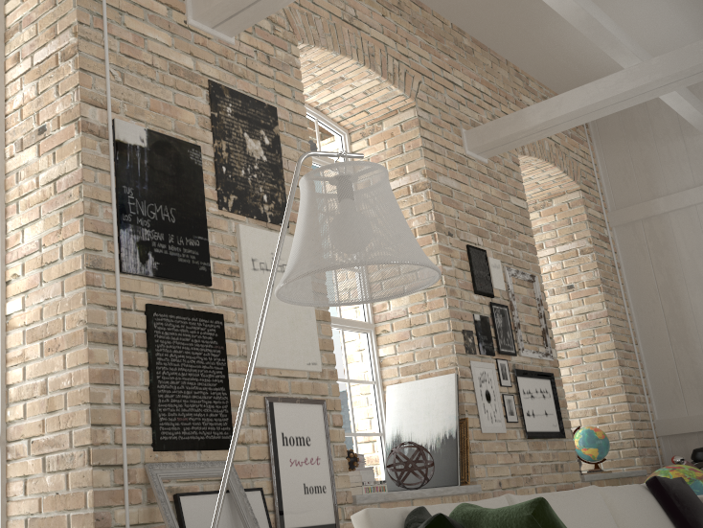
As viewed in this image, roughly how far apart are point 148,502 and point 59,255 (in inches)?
46.7

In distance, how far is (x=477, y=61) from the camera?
7944 mm

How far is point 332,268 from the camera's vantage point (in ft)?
6.96

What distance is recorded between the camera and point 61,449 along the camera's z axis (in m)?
3.63

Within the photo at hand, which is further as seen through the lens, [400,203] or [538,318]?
[538,318]

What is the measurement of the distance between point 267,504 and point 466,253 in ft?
10.1

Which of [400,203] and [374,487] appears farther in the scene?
[400,203]

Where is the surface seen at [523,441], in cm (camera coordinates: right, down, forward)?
(128, 134, 672)

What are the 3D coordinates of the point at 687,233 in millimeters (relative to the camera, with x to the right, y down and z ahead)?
(3428, -323, 9297)

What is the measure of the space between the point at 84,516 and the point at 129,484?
0.78 ft

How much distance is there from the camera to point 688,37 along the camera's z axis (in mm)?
8656

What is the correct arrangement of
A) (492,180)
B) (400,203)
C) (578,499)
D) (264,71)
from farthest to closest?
(492,180), (400,203), (264,71), (578,499)

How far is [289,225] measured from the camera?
5.01 m

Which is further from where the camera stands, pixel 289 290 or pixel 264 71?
pixel 264 71

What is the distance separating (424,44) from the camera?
7144mm

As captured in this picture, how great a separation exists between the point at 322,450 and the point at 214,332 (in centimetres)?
98

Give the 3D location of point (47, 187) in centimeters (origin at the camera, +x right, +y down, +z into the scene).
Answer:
(-146, -37, 397)

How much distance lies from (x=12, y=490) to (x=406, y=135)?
4.09 meters

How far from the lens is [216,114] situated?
4708 mm

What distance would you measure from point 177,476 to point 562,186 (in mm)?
6462

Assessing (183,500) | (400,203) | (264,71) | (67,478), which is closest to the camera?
(67,478)

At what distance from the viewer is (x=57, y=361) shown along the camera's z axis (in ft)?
12.2

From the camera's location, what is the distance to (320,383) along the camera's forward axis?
4872 millimetres
